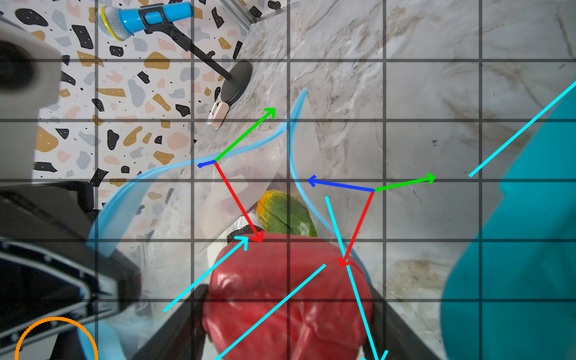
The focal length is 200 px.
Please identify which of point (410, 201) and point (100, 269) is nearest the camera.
point (100, 269)
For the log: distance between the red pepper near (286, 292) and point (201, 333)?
~32 millimetres
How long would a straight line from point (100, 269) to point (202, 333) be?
~50 millimetres
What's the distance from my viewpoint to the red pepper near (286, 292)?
~78 millimetres
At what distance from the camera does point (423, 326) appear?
~149 millimetres
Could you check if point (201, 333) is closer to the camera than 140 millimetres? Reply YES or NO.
YES
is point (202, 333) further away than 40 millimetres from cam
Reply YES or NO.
YES
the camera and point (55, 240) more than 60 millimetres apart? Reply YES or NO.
YES
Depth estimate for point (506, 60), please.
~165 millimetres
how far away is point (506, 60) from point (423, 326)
~209 millimetres
